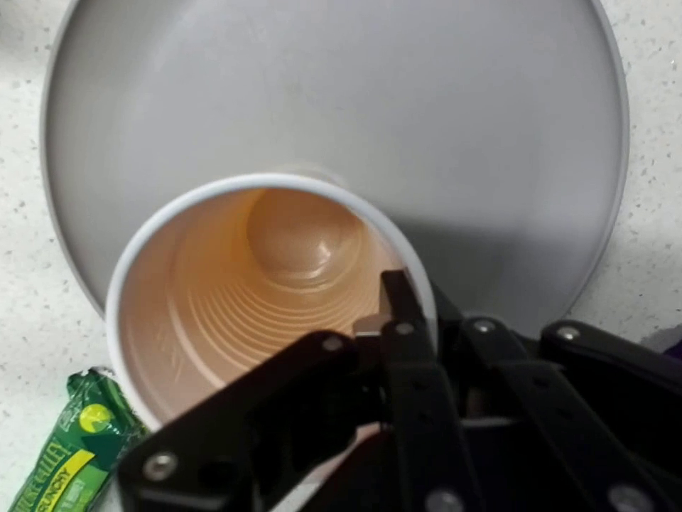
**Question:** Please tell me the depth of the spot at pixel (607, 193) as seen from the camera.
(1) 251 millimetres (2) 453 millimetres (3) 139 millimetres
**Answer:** (1) 251 millimetres

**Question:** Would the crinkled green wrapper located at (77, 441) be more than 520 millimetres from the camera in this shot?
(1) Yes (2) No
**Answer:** (2) No

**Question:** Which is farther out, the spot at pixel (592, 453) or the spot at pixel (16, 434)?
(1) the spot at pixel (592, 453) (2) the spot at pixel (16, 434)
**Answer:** (2) the spot at pixel (16, 434)

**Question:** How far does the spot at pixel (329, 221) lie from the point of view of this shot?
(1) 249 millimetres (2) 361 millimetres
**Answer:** (1) 249 millimetres

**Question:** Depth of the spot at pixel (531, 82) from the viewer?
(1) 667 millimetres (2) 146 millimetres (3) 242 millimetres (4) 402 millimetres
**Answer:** (3) 242 millimetres

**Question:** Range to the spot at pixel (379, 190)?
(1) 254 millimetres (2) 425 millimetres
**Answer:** (1) 254 millimetres

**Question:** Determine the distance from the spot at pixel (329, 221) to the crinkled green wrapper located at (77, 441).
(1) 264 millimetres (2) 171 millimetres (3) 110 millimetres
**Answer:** (2) 171 millimetres

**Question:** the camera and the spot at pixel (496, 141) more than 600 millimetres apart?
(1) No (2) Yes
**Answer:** (1) No

